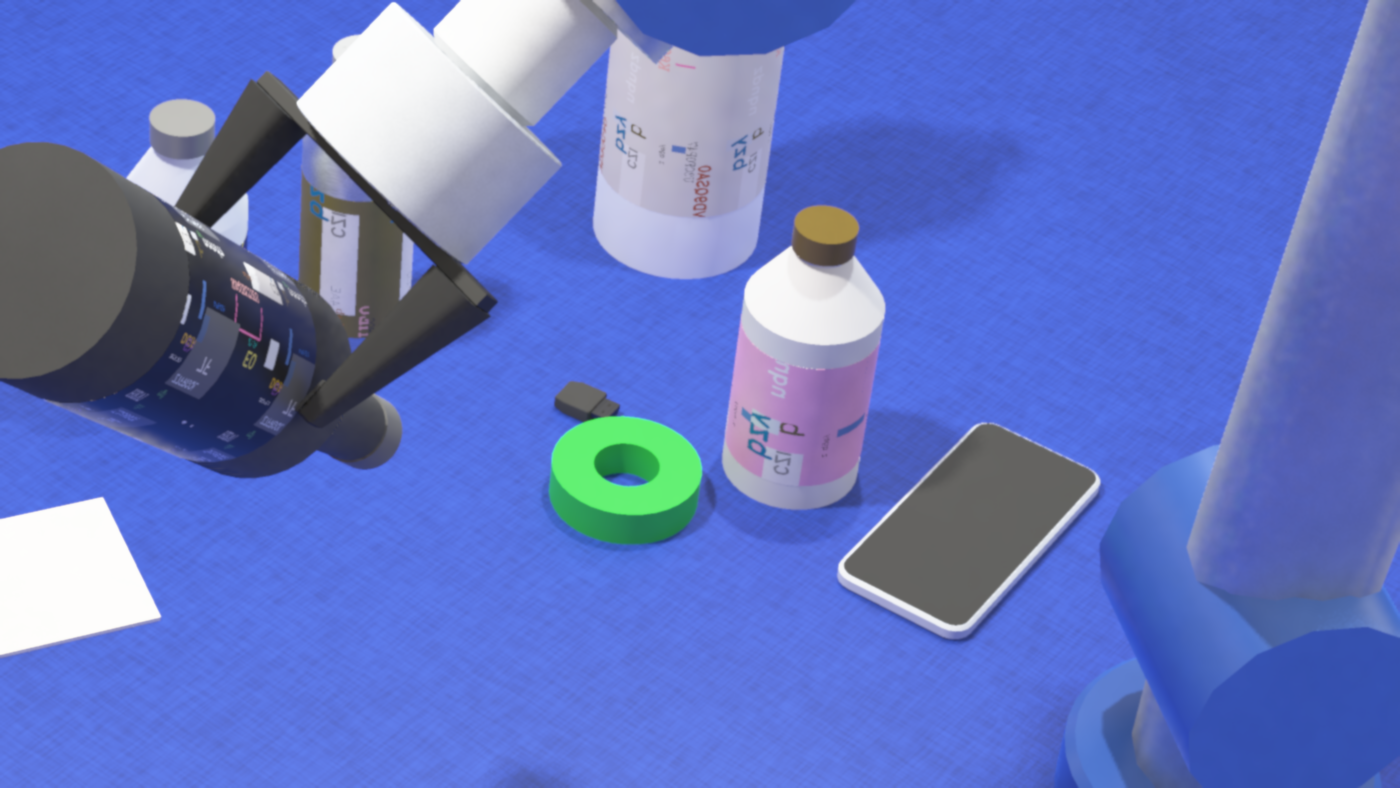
Prompt: Depth of the plug @ (585, 402) from the viewer? Tell me briefly.
Response: The range from the camera to the plug @ (585, 402) is 163 cm.

Prompt: Depth of the bottle @ (804, 368) from the viewer? Tell me briefly.
Response: The range from the camera to the bottle @ (804, 368) is 154 cm.

Prompt: Depth of point (361, 218) from the viewer? Tell me briefly.
Response: The range from the camera to point (361, 218) is 159 cm.

Prompt: Depth of point (1384, 653) from the viewer? Tell me briefly.
Response: The range from the camera to point (1384, 653) is 134 cm.

Prompt: Depth of the phone @ (968, 530) from the viewer? Tell me briefly.
Response: The range from the camera to the phone @ (968, 530) is 159 cm.

Prompt: Depth of point (467, 549) from the viewer? Tell me briefly.
Response: The range from the camera to point (467, 549) is 155 cm.

Prompt: Straight-line distance, the plug @ (585, 402) to the bottle @ (804, 368)? Tell me briefly.
Response: A string stretched from the plug @ (585, 402) to the bottle @ (804, 368) would measure 14 cm.

Prompt: So how far away from us is point (674, 535) in this picture? Tell me briefly.
Response: The range from the camera to point (674, 535) is 157 cm.

